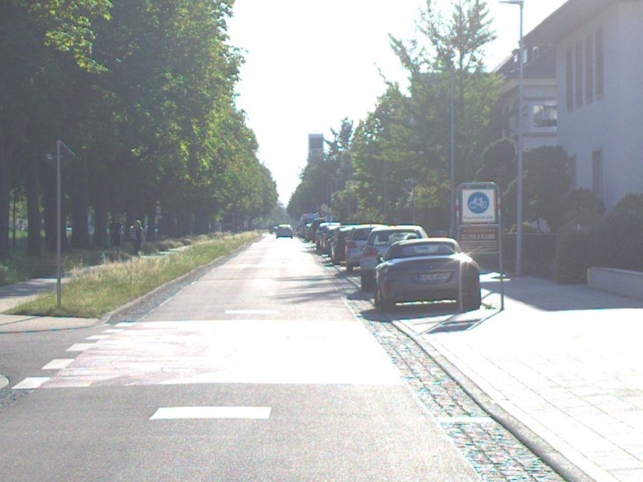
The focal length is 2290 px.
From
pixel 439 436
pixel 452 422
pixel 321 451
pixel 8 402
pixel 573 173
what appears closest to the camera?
pixel 321 451

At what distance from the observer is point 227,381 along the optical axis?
2254 cm

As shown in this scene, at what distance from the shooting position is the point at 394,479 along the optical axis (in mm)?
14029

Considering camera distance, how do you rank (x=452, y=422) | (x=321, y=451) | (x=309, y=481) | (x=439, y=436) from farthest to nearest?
(x=452, y=422) → (x=439, y=436) → (x=321, y=451) → (x=309, y=481)

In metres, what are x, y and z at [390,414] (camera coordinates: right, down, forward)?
(0.58, 1.42, 19.03)

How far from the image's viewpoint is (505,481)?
14.2 m

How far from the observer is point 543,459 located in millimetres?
15638

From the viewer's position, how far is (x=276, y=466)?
14.7m

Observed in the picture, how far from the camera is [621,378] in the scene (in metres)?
21.9

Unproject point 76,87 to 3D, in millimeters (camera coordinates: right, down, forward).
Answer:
(-7839, -4878, 73342)

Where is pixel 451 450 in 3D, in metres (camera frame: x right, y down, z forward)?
(0.91, 1.47, 16.16)

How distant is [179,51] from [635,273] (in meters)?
27.8

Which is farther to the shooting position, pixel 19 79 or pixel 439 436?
pixel 19 79

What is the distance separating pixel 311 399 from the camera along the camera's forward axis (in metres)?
20.5

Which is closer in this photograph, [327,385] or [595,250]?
[327,385]

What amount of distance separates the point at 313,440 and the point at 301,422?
1.53m

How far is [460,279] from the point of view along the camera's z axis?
4181 cm

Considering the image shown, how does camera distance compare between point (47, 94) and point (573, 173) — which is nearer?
point (573, 173)

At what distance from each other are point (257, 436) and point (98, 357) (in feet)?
31.9

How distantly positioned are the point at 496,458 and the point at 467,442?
114 centimetres

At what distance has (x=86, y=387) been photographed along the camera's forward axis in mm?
22163

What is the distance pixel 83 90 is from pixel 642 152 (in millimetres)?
16386

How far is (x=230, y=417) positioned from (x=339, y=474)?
4.26m
